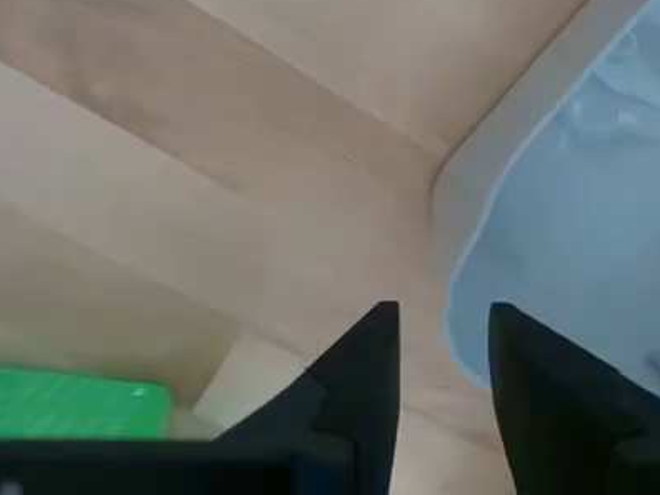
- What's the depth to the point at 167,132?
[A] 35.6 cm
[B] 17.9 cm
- [B]
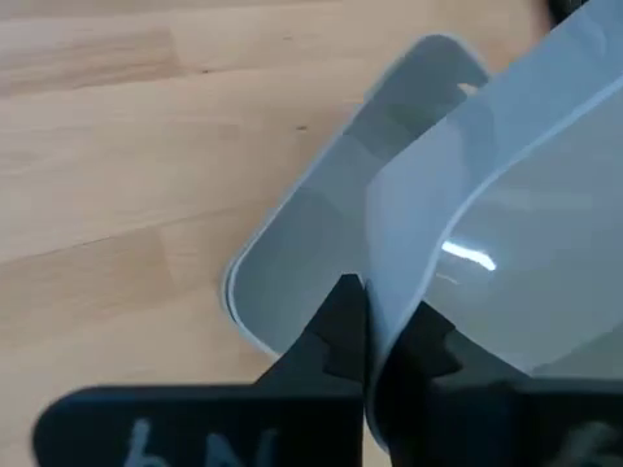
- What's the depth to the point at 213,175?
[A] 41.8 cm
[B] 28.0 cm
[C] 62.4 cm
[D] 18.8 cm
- [B]
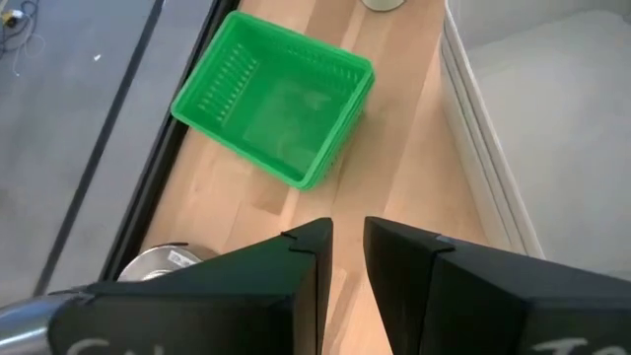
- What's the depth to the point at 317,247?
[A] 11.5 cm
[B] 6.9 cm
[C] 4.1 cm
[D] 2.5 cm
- [B]
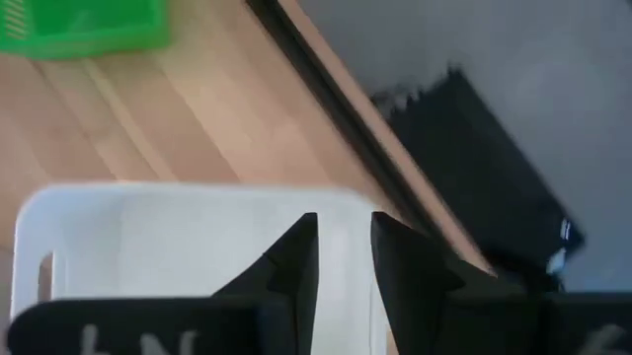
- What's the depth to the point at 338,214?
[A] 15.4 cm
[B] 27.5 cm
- [B]
